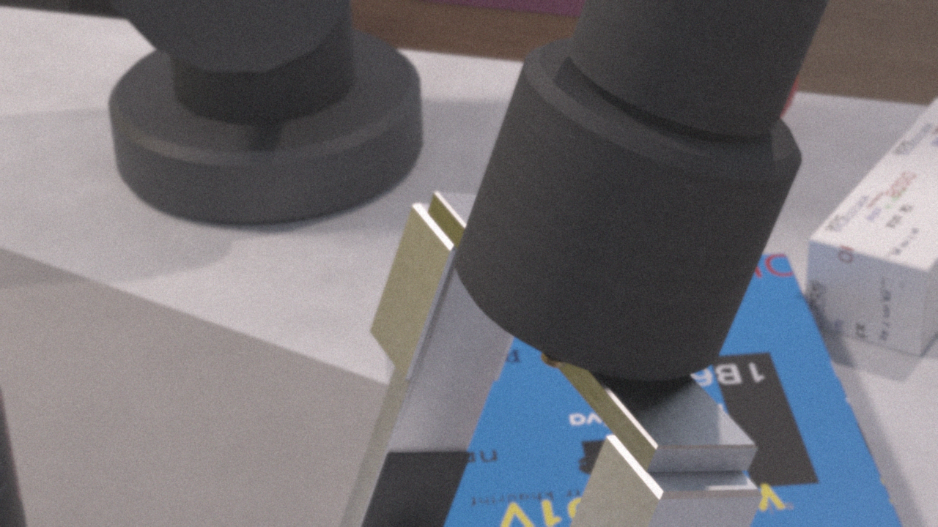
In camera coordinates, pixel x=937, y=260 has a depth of 713 mm.
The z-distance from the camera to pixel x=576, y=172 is 345 mm.
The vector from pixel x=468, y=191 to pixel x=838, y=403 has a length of 227 mm.
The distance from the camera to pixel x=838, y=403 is 674 mm.
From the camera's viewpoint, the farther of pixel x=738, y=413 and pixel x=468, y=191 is pixel x=468, y=191.
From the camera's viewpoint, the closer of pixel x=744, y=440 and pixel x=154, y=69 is pixel x=744, y=440.
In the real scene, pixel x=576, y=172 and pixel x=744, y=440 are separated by 58 mm, point to point.
